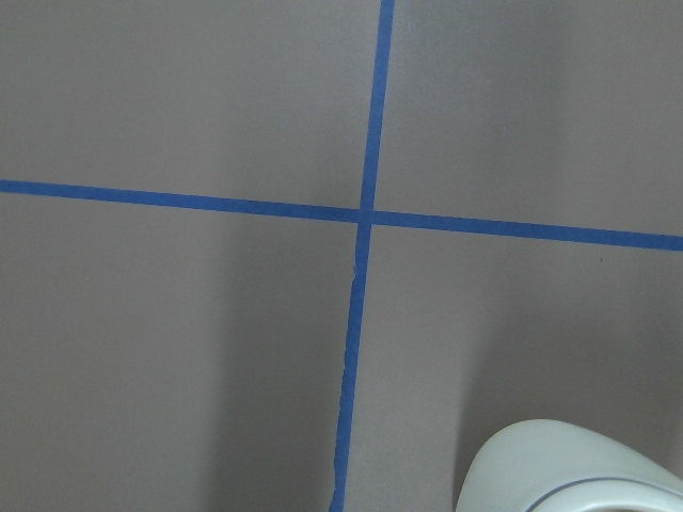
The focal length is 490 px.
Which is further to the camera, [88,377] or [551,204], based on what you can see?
[88,377]

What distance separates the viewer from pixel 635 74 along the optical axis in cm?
34.1

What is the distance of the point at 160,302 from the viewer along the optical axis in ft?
1.222

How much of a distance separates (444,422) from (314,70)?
27.1 cm

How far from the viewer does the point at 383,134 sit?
0.358 m

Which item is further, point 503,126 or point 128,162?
point 128,162

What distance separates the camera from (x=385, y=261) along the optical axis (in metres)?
0.354

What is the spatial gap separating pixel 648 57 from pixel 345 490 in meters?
0.370

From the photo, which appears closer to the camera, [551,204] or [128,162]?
[551,204]

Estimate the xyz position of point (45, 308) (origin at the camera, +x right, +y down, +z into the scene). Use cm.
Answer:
(-23.1, 4.2, 38.3)

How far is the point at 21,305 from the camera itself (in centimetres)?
38.5

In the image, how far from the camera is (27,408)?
1.250 ft

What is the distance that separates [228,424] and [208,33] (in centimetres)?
29.5

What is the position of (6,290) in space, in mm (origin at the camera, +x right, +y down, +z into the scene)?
(-264, 29, 387)

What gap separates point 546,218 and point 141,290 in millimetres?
301

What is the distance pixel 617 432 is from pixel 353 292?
20.2 centimetres

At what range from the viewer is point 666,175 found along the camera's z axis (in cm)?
33.6

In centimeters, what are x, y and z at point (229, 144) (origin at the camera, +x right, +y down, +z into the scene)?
(-8.5, -8.3, 37.1)

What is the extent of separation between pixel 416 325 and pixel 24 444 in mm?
316

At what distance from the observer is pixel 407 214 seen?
0.354 metres

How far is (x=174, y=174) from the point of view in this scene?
0.375 metres
